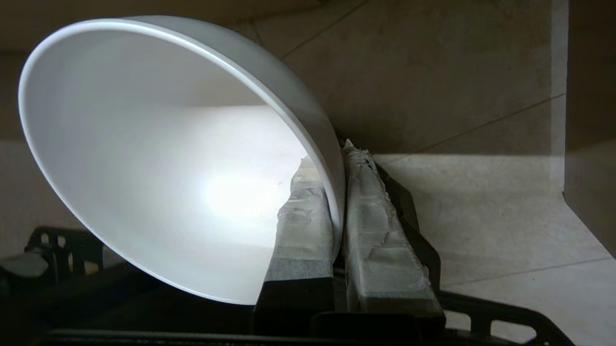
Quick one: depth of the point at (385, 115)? Roughly 68.9 centimeters from the viewpoint.
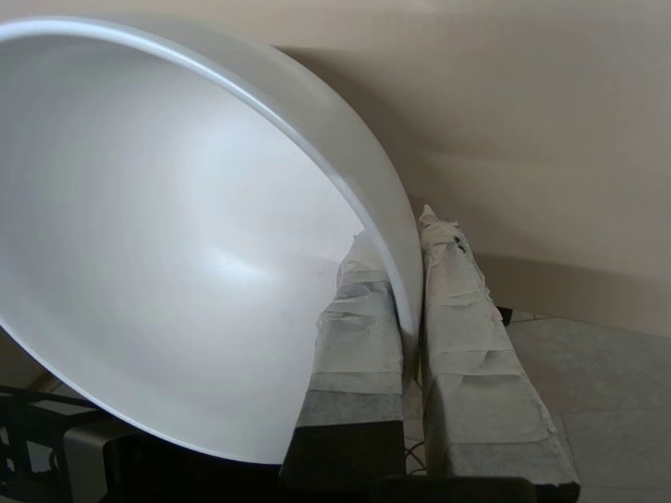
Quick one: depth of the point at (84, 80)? Roughly 12.0 centimeters from the viewpoint.
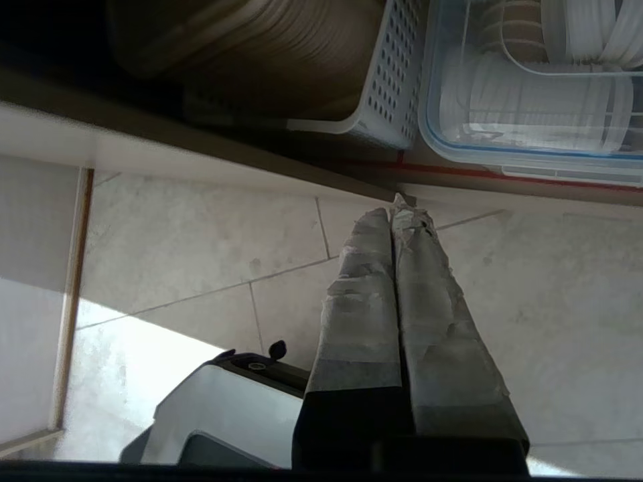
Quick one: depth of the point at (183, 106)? Roughly 54.5 centimeters from the viewpoint.
